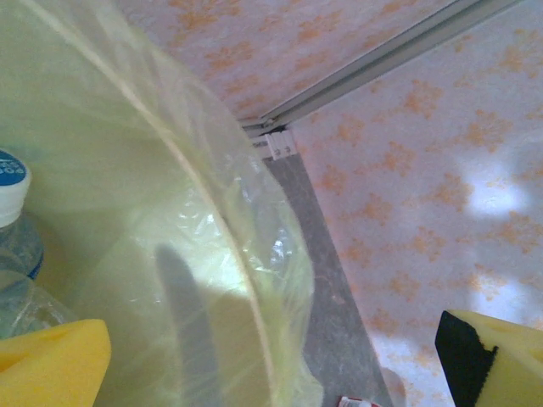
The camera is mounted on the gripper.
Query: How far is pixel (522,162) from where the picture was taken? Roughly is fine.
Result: Approx. 42 centimeters
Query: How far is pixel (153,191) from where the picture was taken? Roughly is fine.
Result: Approx. 11 centimeters
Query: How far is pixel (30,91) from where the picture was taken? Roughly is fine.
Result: Approx. 9 centimeters
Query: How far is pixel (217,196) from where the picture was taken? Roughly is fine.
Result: Approx. 10 centimeters
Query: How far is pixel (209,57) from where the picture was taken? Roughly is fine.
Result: Approx. 31 centimeters
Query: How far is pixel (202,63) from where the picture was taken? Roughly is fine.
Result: Approx. 32 centimeters
